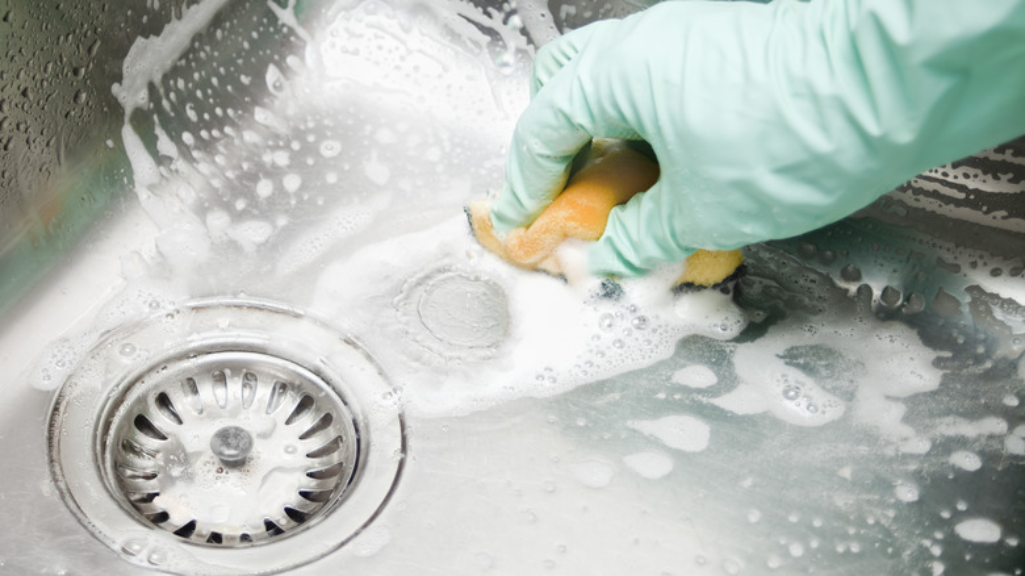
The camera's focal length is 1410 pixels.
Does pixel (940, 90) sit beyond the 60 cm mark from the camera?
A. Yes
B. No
B.
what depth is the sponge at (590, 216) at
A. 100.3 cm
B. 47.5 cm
B.
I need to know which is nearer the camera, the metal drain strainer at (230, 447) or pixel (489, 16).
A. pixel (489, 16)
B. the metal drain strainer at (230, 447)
B.
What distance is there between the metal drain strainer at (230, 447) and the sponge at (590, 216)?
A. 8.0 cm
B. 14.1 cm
B.
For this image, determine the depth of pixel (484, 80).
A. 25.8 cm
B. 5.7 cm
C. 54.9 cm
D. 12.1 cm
C.
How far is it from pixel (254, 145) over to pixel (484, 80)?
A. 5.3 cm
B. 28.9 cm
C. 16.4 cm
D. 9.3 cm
D.
